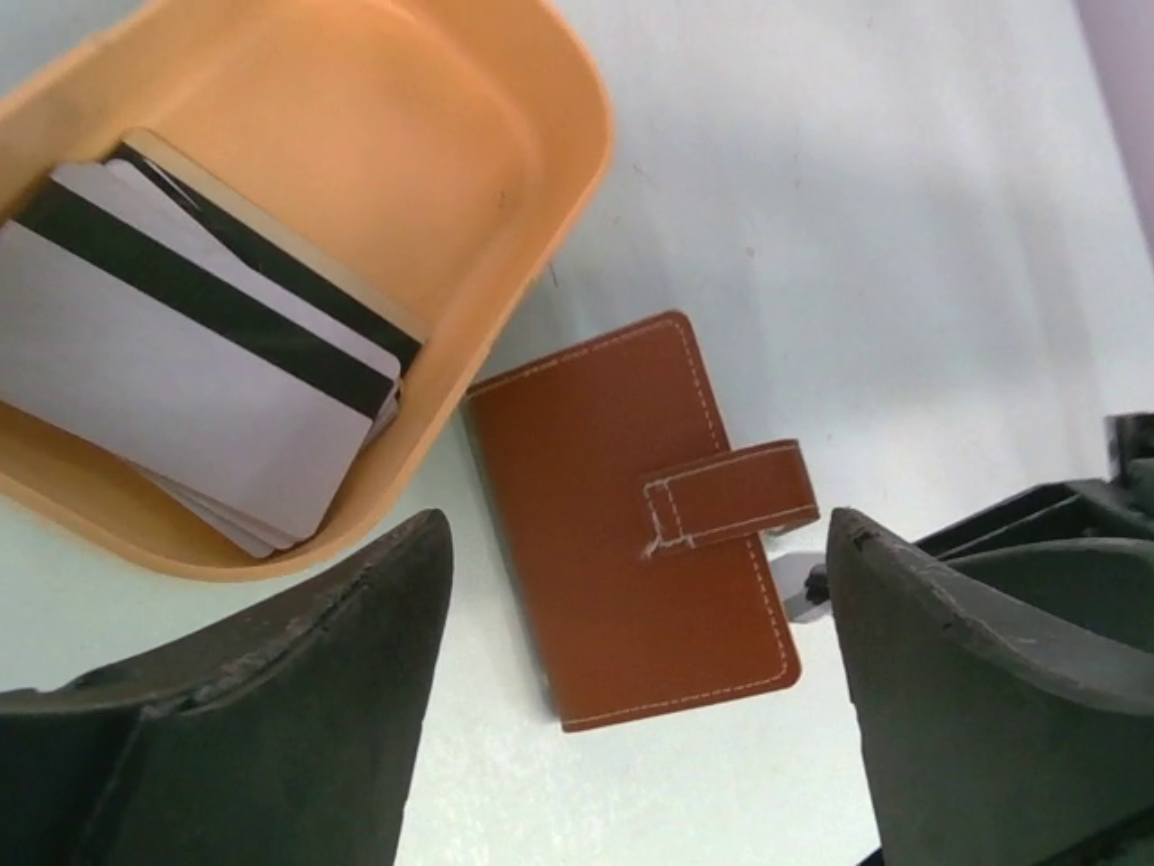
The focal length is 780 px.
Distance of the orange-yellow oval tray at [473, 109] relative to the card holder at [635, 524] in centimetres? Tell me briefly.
Around 14.8 centimeters.
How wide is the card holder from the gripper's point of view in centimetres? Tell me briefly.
About 9.0 centimeters across.
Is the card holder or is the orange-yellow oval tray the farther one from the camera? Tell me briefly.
The orange-yellow oval tray, I'd say.
